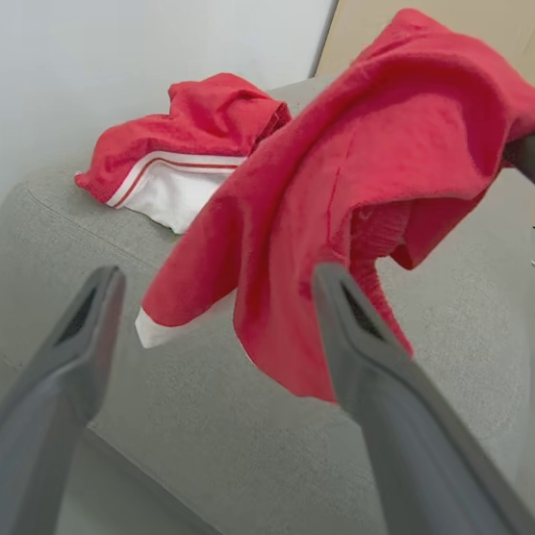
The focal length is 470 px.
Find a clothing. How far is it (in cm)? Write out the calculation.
Position in the image: (165, 156)
Edge pixels: (120, 207), (241, 78)
Span in the image = √((241 - 120)² + (207 - 78)²) = 177 px
True span ≈ 17.9 cm
Depth = focal length · true span / span in the image = 470 · 17.9 / 177 = 47.5 cm
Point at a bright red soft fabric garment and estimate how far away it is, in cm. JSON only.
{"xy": [358, 185], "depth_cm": 15.2}
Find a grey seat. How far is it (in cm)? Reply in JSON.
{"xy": [251, 452], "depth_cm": 38.8}
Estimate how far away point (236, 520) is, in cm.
43.2
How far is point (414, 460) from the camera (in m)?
0.064
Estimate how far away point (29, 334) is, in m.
0.504
